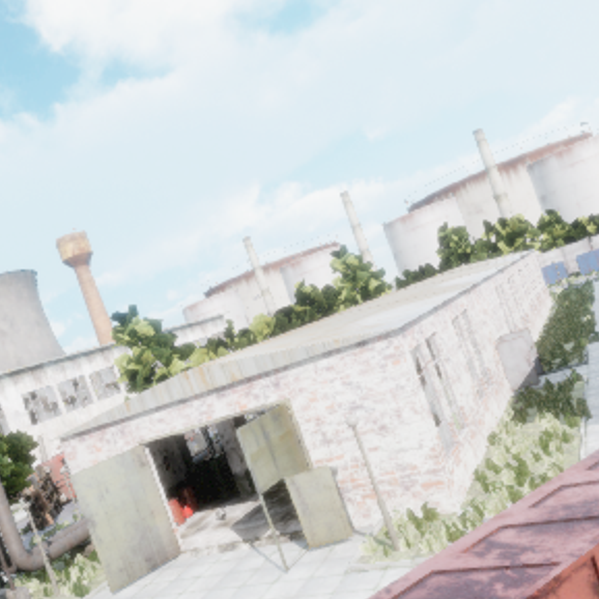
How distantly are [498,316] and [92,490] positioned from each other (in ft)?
71.3

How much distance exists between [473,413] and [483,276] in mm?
12134

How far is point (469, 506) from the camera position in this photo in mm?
17740

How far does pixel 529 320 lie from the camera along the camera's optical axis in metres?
44.0

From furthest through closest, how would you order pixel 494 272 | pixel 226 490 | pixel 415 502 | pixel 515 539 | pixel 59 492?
pixel 59 492 → pixel 494 272 → pixel 226 490 → pixel 415 502 → pixel 515 539

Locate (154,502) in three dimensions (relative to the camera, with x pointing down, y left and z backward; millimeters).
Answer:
(6752, 4803, -20729)

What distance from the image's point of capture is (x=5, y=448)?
79.1 ft

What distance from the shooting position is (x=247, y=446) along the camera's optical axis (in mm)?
16785

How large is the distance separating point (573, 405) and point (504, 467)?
6.13 metres

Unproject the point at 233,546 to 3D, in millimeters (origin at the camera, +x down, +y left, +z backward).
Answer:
(7840, 2134, -20093)

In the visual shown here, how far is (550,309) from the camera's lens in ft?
191

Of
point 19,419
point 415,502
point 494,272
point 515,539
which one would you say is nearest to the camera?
point 515,539

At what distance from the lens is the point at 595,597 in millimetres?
6372

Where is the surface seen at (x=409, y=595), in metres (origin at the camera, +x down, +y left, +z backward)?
(2.95, -1.04, -6.51)

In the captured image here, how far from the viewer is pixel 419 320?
2045 centimetres

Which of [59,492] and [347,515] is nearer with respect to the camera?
[347,515]

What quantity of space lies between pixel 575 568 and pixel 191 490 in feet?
72.4

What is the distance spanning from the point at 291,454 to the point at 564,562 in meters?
12.6

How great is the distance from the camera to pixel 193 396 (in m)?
20.1

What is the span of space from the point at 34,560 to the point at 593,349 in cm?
2729

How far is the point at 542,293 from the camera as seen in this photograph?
5652 centimetres

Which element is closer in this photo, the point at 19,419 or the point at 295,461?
the point at 295,461

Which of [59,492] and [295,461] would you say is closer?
[295,461]
